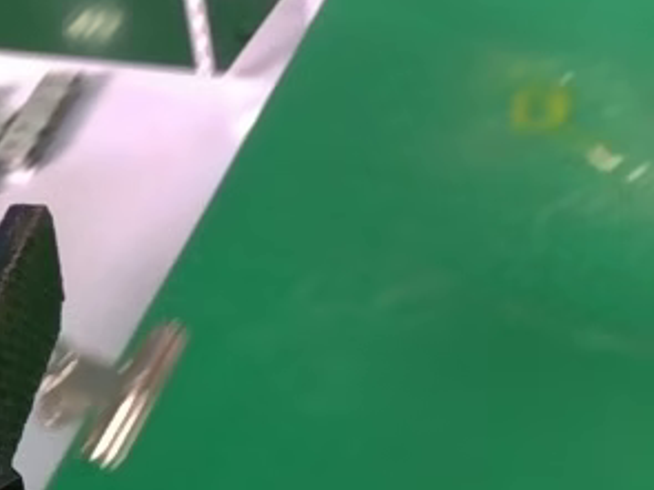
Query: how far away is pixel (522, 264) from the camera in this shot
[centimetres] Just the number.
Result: 48.2
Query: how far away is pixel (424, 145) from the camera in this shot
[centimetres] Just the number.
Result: 55.1
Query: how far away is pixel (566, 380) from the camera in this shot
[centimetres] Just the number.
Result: 43.1
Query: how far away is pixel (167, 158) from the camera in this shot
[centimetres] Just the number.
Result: 73.7
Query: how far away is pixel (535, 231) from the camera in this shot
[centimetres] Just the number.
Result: 49.8
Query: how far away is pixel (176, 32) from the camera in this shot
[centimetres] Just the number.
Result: 217.1
